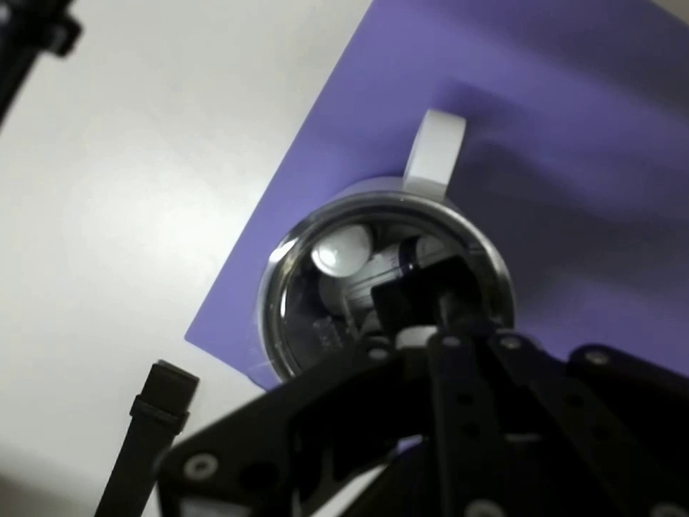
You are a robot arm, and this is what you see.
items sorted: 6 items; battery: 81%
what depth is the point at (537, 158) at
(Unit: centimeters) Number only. 25.2
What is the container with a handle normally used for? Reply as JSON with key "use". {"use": "holding drinks"}
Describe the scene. A mug with a shiny rim and a white handle sits on a purple sheet, with several small items inside it. The sheet lies on a white surface, and a black strap-like object is at the lower left. Black gripper parts cover much of the bottom of the view.
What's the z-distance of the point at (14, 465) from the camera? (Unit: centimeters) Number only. 32.0
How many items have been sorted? 6 items have been sorted.
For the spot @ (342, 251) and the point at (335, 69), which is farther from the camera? point at (335, 69)
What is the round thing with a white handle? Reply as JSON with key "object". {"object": "mug"}
